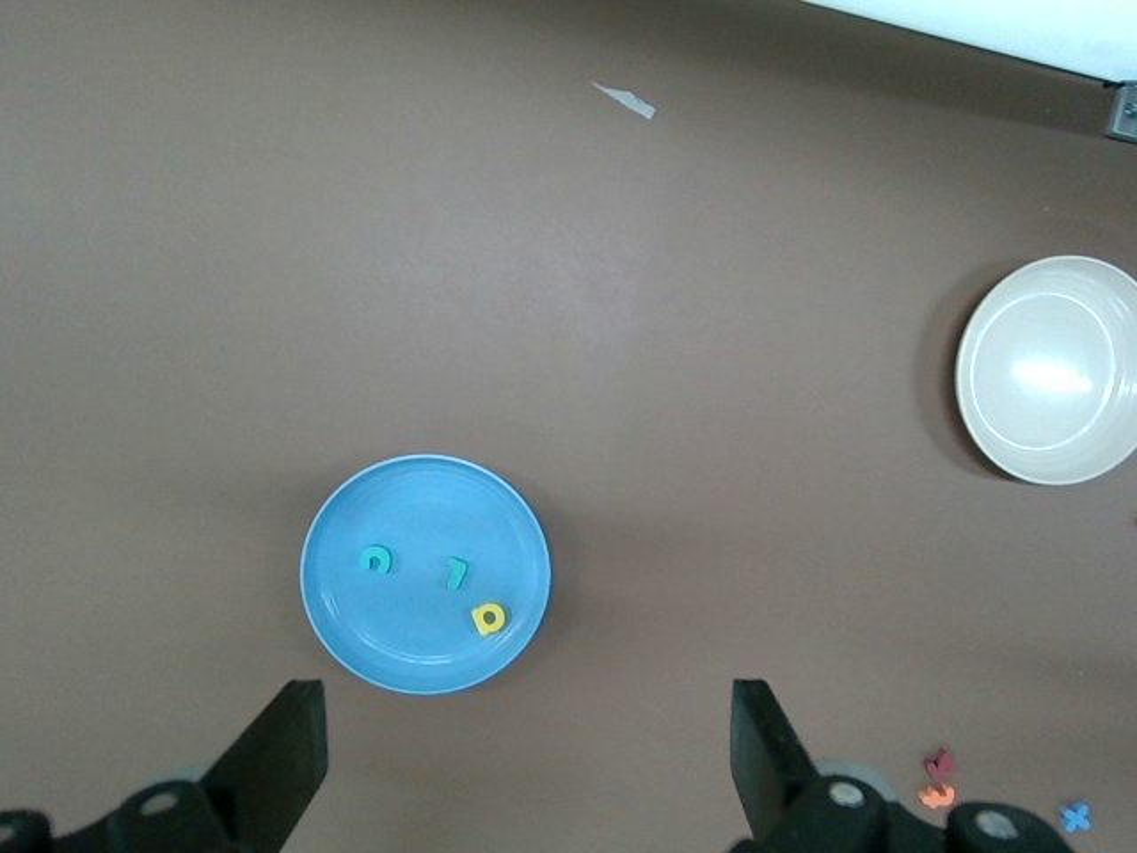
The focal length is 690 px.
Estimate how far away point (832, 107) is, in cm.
57.1
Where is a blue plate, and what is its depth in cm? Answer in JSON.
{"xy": [423, 541], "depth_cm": 57.0}
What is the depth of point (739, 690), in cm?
14.2
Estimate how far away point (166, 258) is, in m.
0.535
